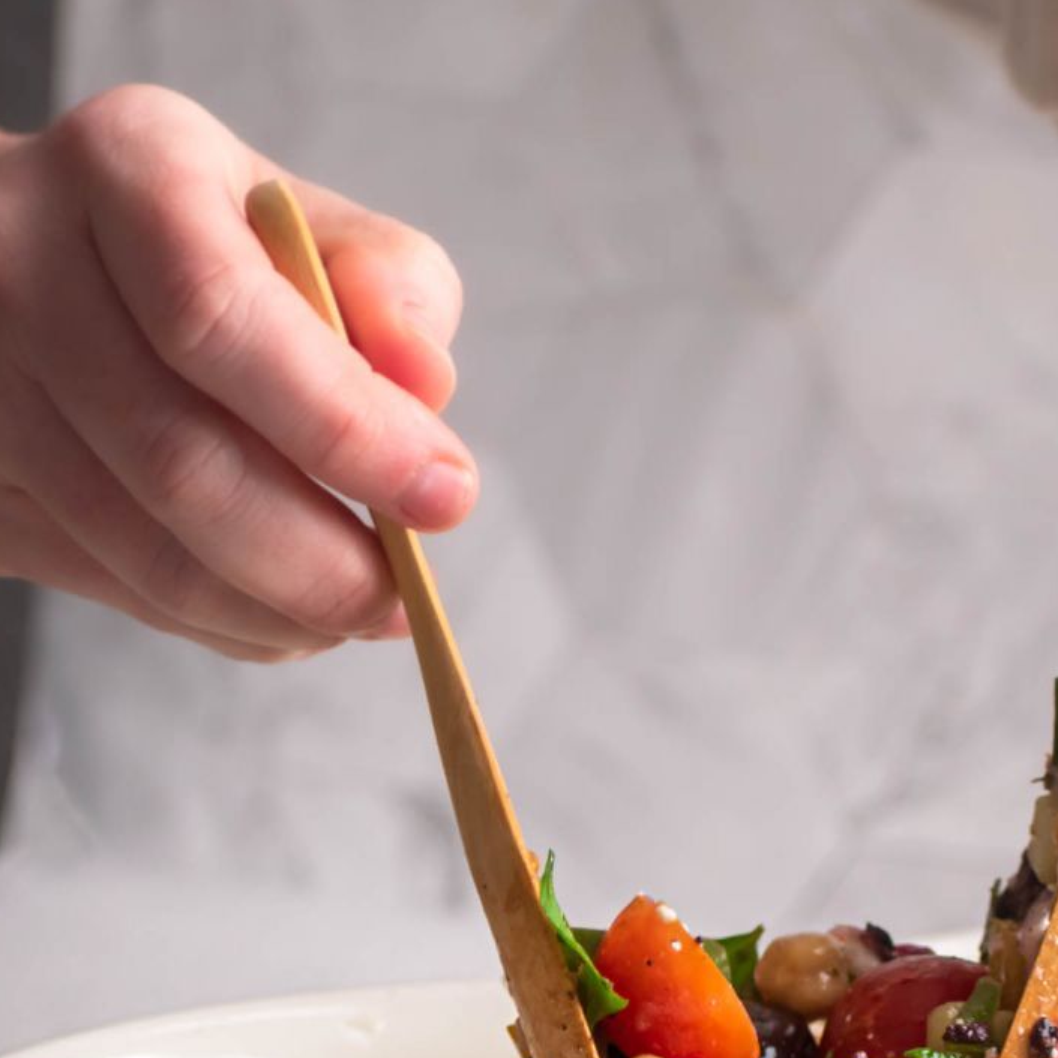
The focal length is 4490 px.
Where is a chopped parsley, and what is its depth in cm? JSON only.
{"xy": [578, 952], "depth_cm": 75.0}
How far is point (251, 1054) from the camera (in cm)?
84.7
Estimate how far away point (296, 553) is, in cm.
74.9
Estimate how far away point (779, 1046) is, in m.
0.77
